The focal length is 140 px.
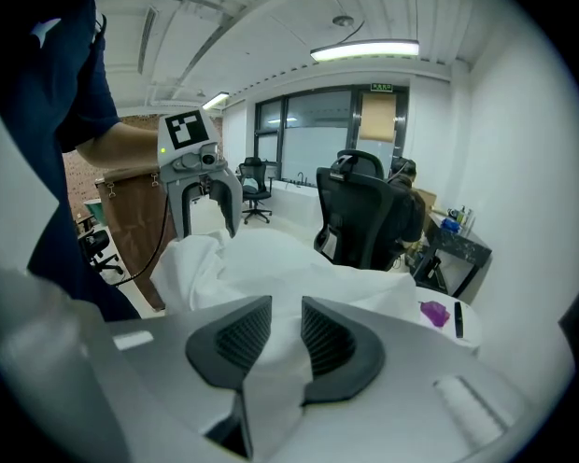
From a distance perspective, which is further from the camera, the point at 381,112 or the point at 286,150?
the point at 286,150

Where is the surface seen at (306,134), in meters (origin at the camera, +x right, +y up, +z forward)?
(0.369, 2.050, 2.623)

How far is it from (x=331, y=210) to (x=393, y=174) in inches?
20.04

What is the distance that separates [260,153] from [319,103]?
2.028m

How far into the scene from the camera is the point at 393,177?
2.439 ft

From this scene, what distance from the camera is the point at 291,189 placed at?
8.352ft

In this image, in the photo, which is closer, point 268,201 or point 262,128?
point 268,201

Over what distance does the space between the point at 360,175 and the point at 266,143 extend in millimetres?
3583

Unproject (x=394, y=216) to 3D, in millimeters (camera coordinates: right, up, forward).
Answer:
(607, 86, 703)

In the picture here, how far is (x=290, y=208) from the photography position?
8.319 ft

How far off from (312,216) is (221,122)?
4.265 metres

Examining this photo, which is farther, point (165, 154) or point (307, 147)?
point (307, 147)

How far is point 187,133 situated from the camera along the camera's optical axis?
5.52 inches

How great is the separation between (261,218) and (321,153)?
1768 millimetres

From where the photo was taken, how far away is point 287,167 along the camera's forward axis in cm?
319.6

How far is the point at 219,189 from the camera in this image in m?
0.212

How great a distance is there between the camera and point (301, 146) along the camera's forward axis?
9.150 ft

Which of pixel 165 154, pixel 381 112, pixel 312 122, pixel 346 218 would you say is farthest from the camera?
pixel 312 122

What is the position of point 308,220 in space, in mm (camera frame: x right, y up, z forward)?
(331, 186, 2410)

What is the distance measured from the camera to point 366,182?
0.535m

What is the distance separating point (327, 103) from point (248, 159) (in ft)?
6.259

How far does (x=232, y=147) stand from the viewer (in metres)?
3.652

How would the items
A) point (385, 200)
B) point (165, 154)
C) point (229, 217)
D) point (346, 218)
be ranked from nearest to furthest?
point (165, 154) < point (229, 217) < point (385, 200) < point (346, 218)
